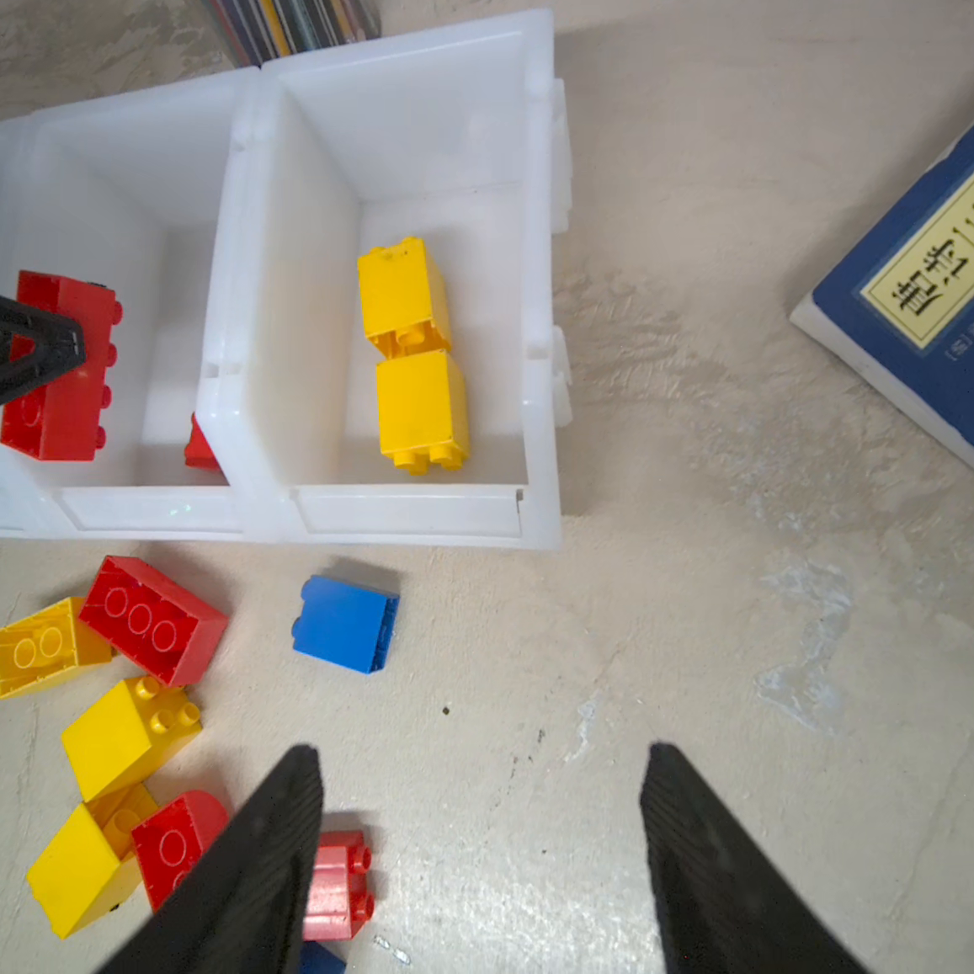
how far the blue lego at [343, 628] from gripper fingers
Around 16.7 cm, I'd say.
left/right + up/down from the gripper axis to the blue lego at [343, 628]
To line the gripper up with the blue lego at [343, 628] in its own frame, it should move 5.9 cm to the left and 8.5 cm down.
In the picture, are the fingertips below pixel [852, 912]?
No.
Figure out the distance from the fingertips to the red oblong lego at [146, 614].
The fingertips are 23.8 cm from the red oblong lego at [146, 614].
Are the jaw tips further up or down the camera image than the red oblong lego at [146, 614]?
In the camera image, the jaw tips appear further down.
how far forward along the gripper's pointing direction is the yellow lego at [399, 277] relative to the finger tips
Approx. 19.6 cm.
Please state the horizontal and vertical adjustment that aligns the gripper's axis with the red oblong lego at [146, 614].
The sideways and vertical offset from the gripper's axis to the red oblong lego at [146, 614] is 15.8 cm to the left and 9.5 cm down.
